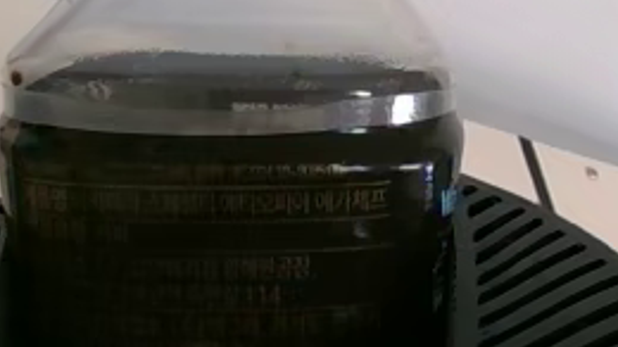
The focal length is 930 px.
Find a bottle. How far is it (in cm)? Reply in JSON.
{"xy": [234, 139], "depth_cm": 9.7}
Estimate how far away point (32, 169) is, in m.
0.10
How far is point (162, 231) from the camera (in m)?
0.10
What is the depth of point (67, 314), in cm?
10.6
